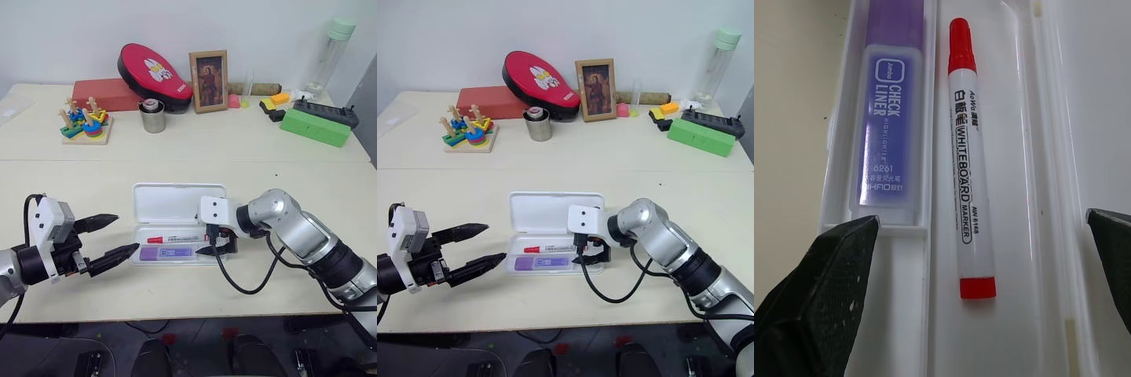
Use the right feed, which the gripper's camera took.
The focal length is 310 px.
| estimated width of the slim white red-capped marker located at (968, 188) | 0.5 inches |
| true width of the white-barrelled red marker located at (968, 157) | 0.5 inches |
